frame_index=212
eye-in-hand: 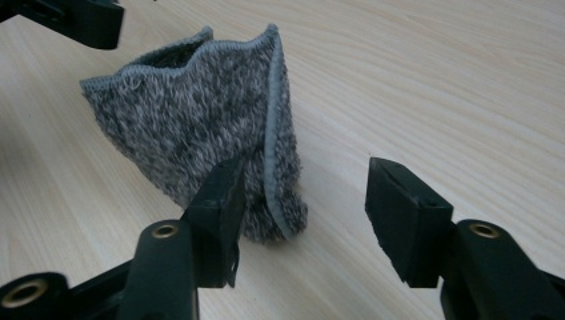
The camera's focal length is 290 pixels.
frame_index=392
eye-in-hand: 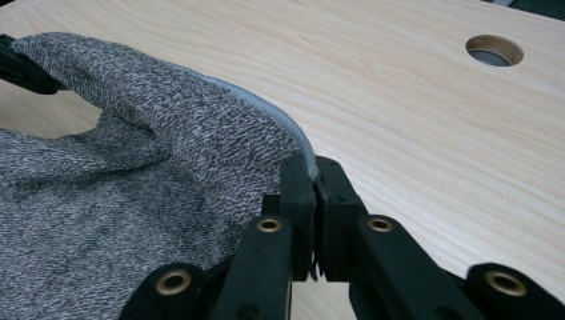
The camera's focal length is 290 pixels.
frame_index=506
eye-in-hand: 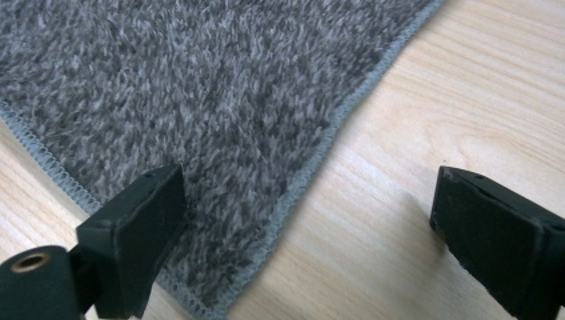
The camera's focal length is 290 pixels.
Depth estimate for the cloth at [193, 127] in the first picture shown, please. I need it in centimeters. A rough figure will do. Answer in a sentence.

The distance between the lens and the cloth at [193, 127] in the first picture shown is 14 centimeters.

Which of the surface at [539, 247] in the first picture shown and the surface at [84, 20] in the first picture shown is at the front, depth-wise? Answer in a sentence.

The surface at [539, 247] in the first picture shown and the surface at [84, 20] in the first picture shown differ in depth, and the closer of them is the surface at [84, 20] in the first picture shown.

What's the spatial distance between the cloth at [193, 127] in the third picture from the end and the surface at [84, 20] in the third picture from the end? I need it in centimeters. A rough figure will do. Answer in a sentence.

In the real scene, the cloth at [193, 127] in the third picture from the end and the surface at [84, 20] in the third picture from the end are separated by 7 centimeters, point to point.

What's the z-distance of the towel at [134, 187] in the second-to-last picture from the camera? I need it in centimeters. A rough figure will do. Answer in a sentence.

From where the picture was taken, the towel at [134, 187] in the second-to-last picture is about 21 centimeters away.

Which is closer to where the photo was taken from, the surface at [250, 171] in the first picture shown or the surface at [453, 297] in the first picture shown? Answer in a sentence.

Between the surface at [250, 171] in the first picture shown and the surface at [453, 297] in the first picture shown, the lens is nearest to the surface at [453, 297] in the first picture shown.

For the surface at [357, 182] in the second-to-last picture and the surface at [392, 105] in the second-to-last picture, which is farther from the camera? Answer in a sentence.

Of the surface at [357, 182] in the second-to-last picture and the surface at [392, 105] in the second-to-last picture, the one sitting further away is the surface at [392, 105] in the second-to-last picture.

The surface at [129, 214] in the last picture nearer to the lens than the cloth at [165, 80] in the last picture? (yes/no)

Yes

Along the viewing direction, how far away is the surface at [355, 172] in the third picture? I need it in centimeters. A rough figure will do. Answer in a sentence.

The camera sees the surface at [355, 172] in the third picture at a depth of 11 centimeters.

